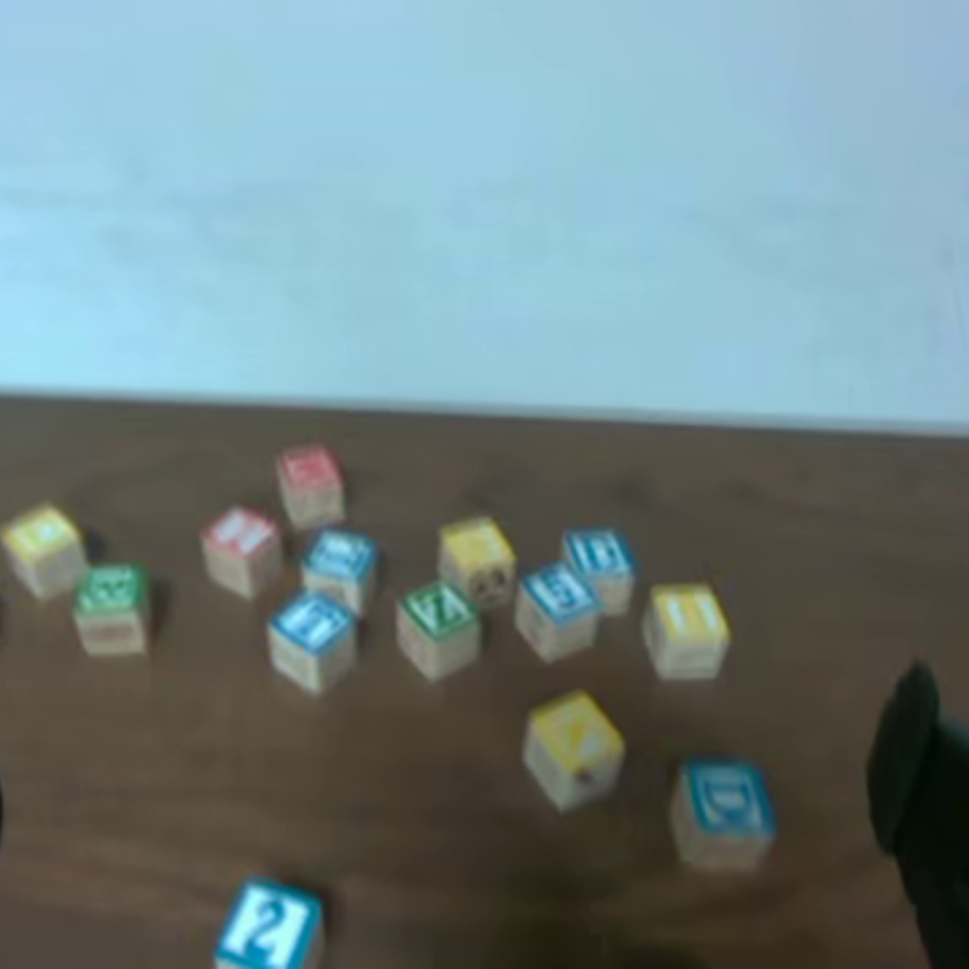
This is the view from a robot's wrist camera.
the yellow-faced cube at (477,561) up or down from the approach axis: down
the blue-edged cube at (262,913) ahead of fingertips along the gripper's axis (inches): 5.8
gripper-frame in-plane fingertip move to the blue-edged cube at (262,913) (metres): left by 0.059 and down by 0.199
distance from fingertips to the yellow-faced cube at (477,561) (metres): 0.359
